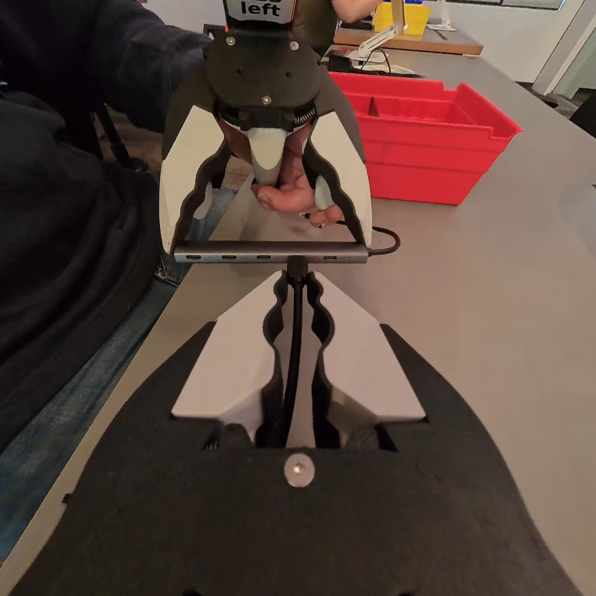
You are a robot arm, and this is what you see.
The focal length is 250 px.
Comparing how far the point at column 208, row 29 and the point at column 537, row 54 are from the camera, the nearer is the point at column 208, row 29.
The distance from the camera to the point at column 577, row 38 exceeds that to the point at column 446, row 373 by 3.0 metres.
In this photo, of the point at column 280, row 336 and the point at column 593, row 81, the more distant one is the point at column 593, row 81.
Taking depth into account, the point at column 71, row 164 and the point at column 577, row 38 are 5.7 metres apart.
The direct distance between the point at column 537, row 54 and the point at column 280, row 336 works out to 5.8 metres.
